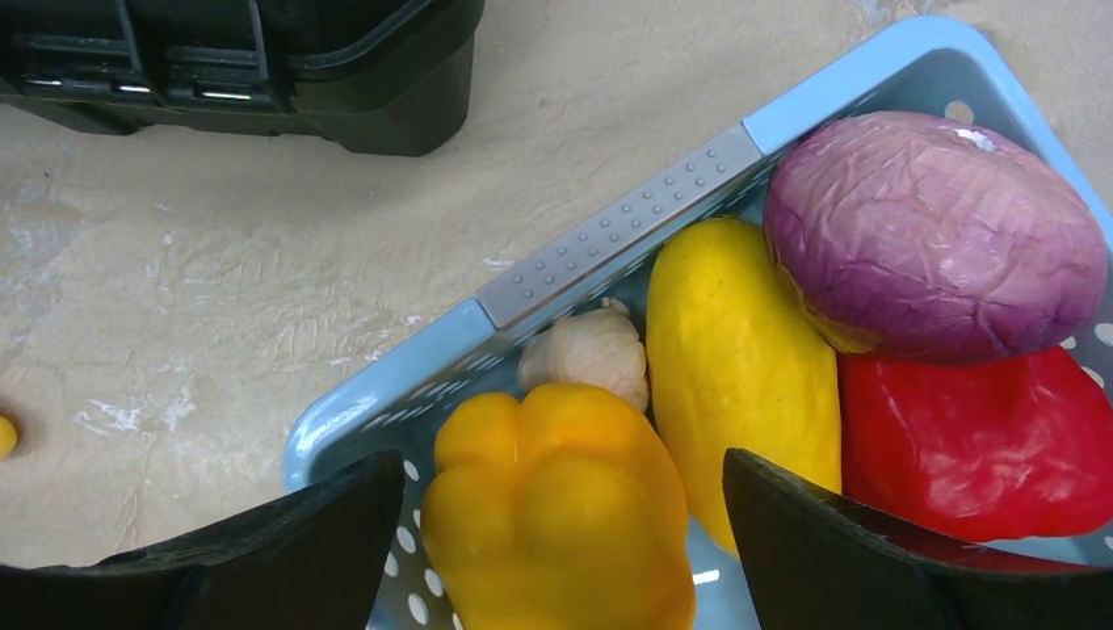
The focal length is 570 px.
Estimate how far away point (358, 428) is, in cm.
14.2
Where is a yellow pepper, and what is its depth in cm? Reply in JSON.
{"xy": [565, 526], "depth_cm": 12.2}
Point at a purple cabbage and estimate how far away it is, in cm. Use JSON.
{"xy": [933, 236], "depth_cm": 11.5}
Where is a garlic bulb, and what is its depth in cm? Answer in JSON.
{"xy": [584, 356], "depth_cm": 17.3}
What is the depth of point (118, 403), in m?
0.217
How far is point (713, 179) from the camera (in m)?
0.142
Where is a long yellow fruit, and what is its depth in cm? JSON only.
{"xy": [742, 369], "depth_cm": 16.1}
